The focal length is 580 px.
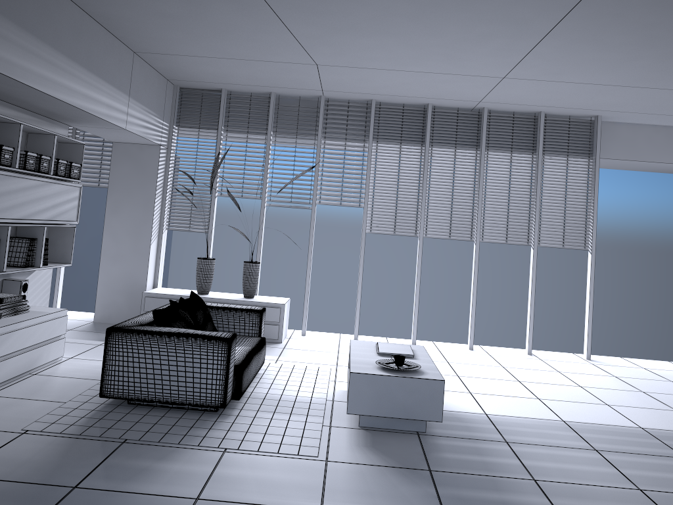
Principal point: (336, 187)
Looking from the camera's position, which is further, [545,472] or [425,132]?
[425,132]

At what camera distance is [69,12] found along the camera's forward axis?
475 centimetres

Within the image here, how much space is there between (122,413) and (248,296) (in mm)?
3056

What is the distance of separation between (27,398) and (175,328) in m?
1.12

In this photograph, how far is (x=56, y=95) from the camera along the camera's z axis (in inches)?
183

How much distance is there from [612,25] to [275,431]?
3.83m

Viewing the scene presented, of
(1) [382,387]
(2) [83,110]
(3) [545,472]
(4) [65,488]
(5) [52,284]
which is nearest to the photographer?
(4) [65,488]

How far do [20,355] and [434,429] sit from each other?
318 cm

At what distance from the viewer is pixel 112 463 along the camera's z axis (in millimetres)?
3122

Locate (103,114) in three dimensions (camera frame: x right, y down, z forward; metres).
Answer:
(-2.22, -0.71, 5.53)

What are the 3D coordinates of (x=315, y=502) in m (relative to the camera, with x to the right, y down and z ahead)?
(-0.11, 1.55, 2.86)

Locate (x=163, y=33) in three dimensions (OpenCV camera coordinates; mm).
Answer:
(-1631, -1451, 5454)

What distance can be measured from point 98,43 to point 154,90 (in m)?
1.52

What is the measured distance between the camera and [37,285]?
225 inches

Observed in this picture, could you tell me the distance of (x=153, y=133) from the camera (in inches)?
272

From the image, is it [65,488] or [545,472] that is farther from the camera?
[545,472]

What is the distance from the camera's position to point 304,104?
25.6 feet

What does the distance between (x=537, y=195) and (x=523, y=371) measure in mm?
2225

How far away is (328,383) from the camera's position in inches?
201

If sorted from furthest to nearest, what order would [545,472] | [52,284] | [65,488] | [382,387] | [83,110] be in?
[52,284]
[83,110]
[382,387]
[545,472]
[65,488]

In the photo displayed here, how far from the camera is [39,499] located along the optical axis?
268 cm

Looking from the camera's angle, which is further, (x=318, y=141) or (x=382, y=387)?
(x=318, y=141)

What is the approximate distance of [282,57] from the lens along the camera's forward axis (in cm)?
592
